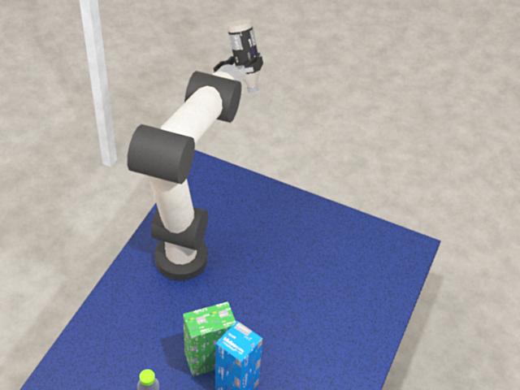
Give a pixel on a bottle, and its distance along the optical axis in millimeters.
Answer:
[244,48], 2169 millimeters

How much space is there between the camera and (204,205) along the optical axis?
2.208 metres

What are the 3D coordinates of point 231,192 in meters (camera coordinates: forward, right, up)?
(2.242, -0.078, 0.005)

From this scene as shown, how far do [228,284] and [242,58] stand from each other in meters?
0.597

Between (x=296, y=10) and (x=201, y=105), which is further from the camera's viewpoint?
(x=296, y=10)

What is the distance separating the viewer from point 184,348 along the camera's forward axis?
1.892 metres

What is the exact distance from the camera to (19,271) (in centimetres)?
276.9

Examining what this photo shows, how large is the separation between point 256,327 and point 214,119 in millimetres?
505

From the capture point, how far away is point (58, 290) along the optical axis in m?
2.727

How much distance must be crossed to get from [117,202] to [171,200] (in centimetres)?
124.2

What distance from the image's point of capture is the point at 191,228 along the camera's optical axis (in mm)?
1923

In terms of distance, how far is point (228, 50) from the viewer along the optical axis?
140.61 inches

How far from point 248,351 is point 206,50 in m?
2.097

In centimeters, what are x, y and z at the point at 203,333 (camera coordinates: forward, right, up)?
(175.7, -11.9, -29.3)

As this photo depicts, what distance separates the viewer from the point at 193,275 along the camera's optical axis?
2.042 meters

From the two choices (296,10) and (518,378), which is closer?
(518,378)

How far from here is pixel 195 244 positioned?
194.9 cm

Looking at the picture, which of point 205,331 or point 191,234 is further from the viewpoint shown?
point 191,234
